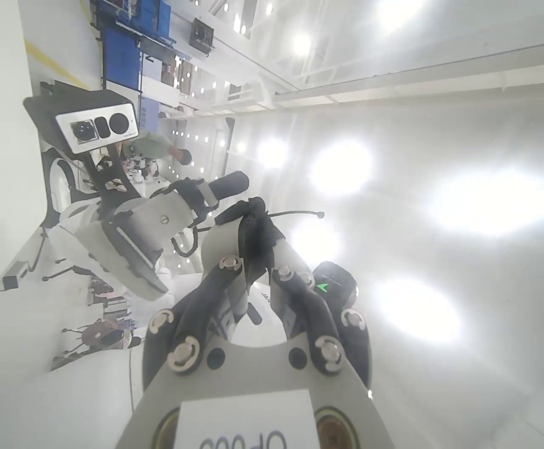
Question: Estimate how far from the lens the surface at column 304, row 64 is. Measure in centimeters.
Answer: About 411 cm

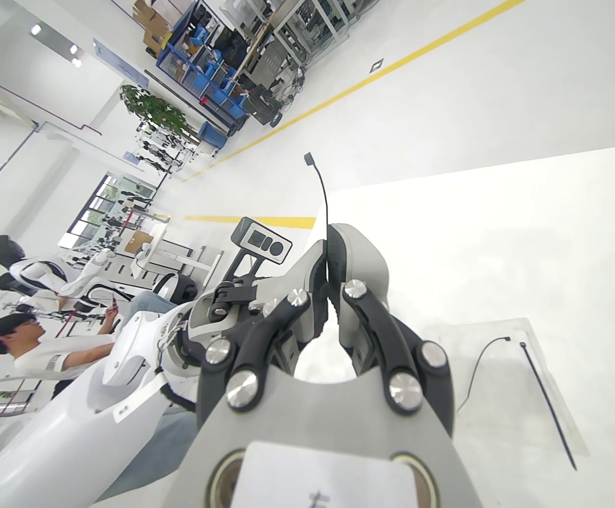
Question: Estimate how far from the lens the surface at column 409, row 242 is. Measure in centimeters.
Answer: About 35 cm

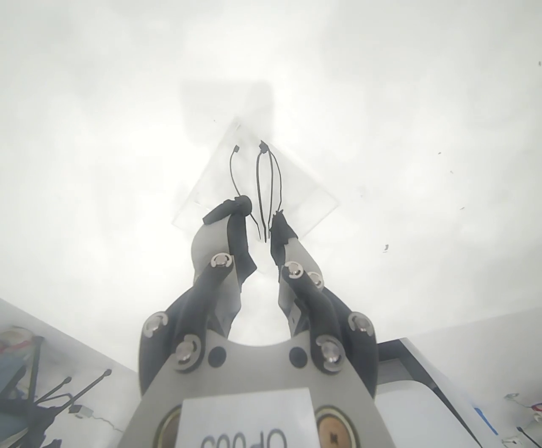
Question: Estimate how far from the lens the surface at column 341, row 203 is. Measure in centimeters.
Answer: About 19 cm

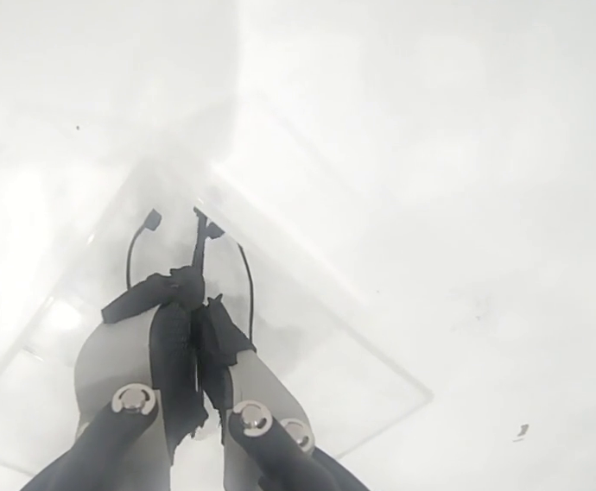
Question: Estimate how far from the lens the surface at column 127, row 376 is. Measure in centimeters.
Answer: About 9 cm

